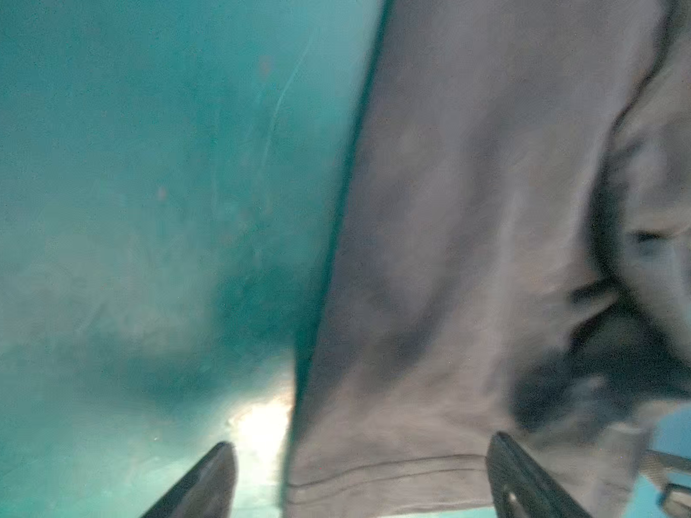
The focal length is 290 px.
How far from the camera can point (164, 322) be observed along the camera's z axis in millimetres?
112

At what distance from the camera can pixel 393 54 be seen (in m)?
0.117

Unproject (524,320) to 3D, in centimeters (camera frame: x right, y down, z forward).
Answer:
(9.3, 3.0, 14.5)

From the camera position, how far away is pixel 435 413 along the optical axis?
5.56 inches

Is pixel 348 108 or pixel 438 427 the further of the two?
pixel 438 427

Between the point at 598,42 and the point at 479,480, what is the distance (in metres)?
0.213

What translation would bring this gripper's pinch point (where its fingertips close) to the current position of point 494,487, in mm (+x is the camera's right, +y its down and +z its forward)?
(41, 9, -10)

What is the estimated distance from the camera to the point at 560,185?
132 mm

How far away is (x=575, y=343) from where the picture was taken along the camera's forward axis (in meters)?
0.161

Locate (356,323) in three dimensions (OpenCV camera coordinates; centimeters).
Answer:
(0.5, 2.8, 12.9)

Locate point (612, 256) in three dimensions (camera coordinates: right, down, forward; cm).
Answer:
(14.7, -0.1, 15.3)

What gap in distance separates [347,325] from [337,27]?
0.112 m

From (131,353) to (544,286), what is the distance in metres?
0.187

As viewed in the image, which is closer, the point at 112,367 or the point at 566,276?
the point at 112,367

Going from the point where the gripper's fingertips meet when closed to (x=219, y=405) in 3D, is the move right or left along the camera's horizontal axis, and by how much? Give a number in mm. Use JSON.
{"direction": "left", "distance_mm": 56}

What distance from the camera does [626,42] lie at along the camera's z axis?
130 millimetres

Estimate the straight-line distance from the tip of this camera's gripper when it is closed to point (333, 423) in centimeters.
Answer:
4.3

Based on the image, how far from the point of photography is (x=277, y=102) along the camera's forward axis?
11.3cm

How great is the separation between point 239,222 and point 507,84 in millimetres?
123

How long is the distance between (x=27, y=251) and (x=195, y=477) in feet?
0.293

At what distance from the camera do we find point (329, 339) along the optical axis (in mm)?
127

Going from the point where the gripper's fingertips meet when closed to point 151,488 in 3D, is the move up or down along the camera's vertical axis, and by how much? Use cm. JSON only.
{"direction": "down", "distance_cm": 3.4}

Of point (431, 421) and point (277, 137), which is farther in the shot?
point (431, 421)

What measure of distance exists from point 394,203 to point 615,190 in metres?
0.121

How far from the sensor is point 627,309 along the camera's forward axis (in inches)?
6.32
